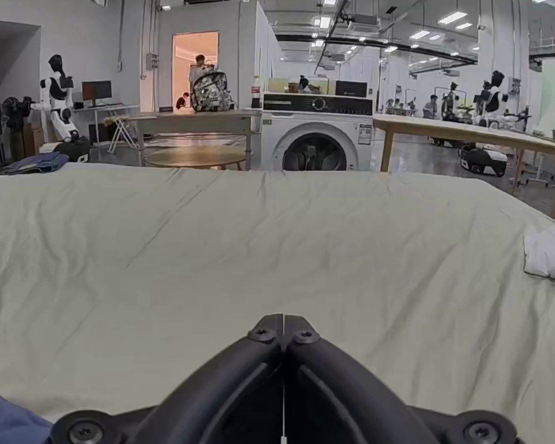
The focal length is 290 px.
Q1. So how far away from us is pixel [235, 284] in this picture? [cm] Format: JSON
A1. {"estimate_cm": 40.4}

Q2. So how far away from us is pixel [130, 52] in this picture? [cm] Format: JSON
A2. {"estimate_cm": 487.8}

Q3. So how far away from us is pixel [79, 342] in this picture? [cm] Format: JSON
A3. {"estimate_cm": 27.0}

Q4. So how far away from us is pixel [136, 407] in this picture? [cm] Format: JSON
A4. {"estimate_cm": 21.8}

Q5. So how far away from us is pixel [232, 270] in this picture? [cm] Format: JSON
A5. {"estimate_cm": 43.0}

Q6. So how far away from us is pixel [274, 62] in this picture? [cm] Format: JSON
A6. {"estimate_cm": 734.3}

